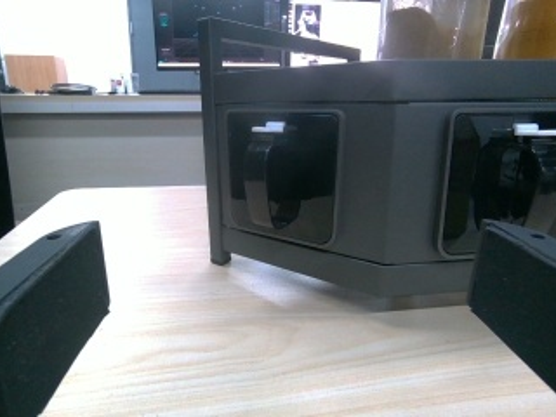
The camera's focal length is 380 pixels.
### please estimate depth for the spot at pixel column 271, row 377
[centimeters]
about 15.9 centimeters

